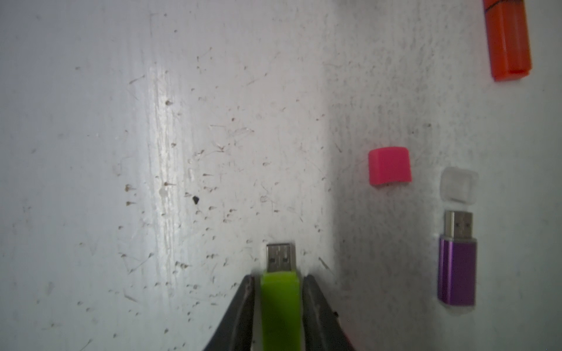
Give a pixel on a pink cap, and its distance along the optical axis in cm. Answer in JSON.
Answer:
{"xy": [390, 166], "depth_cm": 9.7}

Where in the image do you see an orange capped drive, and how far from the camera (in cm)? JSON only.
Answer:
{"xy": [507, 39], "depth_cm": 10.6}

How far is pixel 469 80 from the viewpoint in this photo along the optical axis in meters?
0.110

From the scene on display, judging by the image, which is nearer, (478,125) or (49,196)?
(49,196)

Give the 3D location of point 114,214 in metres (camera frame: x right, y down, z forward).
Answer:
(-0.077, 0.018, 0.092)

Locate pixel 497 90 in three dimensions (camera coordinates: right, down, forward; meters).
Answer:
(0.124, -0.044, 0.112)

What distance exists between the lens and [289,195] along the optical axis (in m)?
0.100

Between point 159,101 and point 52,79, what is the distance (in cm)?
4.8

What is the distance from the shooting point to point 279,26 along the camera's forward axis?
0.330 ft

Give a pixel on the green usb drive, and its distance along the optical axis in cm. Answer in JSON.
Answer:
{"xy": [281, 303], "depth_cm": 9.1}

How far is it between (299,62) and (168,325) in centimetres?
13.6

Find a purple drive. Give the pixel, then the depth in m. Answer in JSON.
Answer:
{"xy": [457, 270], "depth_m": 0.100}

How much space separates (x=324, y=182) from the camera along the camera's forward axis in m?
0.102

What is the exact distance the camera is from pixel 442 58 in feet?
0.356

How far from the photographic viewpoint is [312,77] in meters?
0.102

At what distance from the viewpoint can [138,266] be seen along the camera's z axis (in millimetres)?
93

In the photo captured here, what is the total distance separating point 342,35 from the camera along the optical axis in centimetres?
10.3

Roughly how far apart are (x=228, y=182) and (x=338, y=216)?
0.058 meters

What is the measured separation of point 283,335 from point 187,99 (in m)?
0.113

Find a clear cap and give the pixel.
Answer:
(459,185)
